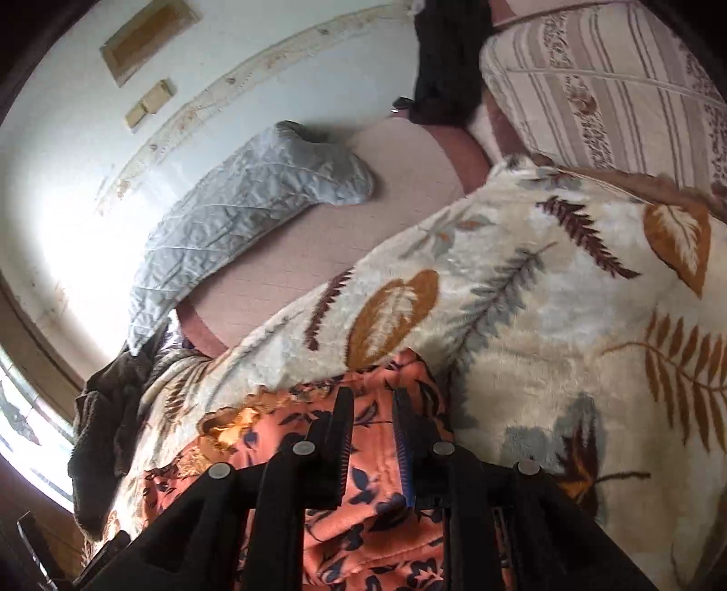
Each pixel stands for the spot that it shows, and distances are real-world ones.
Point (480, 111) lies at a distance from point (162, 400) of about 97 centimetres.
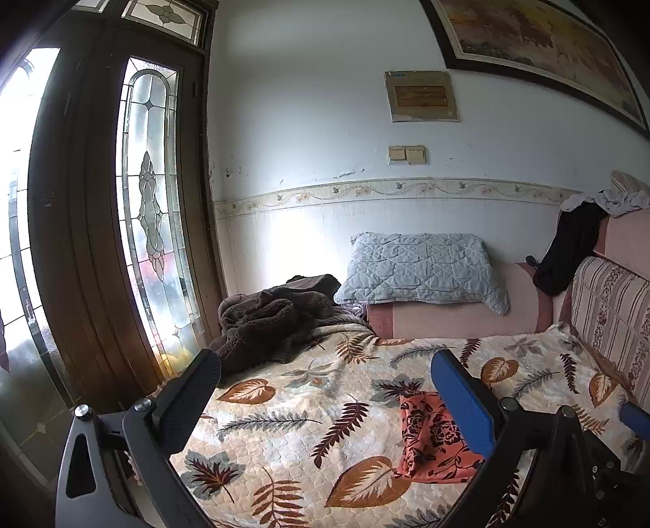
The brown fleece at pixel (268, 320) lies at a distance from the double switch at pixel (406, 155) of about 92 centimetres.
